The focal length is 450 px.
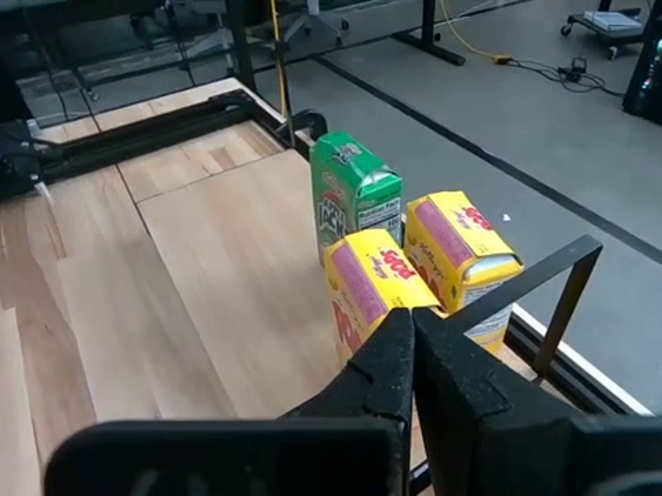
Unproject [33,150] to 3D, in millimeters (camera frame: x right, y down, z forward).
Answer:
(-407, -134, 653)

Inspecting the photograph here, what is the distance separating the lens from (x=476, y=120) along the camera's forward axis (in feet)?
8.448

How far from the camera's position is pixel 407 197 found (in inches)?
80.86

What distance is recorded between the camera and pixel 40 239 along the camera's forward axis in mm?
562

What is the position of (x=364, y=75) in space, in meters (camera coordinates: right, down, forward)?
(0.248, -1.234, 3.183)

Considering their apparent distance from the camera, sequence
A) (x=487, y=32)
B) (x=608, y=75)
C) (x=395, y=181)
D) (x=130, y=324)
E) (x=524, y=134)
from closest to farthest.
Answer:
(x=395, y=181), (x=130, y=324), (x=524, y=134), (x=608, y=75), (x=487, y=32)

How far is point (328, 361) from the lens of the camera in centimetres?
34.6

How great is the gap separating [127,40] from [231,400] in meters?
3.968

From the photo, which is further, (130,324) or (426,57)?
(426,57)

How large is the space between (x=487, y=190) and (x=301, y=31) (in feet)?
7.355

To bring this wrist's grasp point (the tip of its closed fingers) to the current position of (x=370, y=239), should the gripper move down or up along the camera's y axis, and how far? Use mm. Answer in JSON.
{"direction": "up", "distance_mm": 24}

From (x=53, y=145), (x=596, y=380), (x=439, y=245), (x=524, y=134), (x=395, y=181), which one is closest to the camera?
(x=439, y=245)

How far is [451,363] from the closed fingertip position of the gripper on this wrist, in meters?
0.034

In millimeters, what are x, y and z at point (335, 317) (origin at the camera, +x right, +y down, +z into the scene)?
(4, 45, 292)

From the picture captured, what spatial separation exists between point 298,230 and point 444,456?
396 mm

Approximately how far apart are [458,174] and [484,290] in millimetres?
2047

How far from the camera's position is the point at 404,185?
7.002 ft

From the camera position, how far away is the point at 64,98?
3.022 meters

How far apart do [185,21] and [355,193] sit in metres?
3.876

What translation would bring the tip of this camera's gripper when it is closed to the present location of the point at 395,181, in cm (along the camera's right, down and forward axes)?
(2.4, -6.4, 19.7)

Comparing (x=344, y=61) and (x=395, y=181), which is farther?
(x=344, y=61)

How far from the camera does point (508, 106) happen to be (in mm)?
2684

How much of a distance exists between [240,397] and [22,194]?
49.0 centimetres

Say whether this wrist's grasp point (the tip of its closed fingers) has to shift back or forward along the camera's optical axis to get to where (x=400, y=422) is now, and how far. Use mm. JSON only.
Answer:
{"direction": "back", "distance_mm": 52}

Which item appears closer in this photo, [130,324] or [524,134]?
[130,324]

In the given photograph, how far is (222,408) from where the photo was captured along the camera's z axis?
0.376 metres

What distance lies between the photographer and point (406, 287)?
0.221 meters
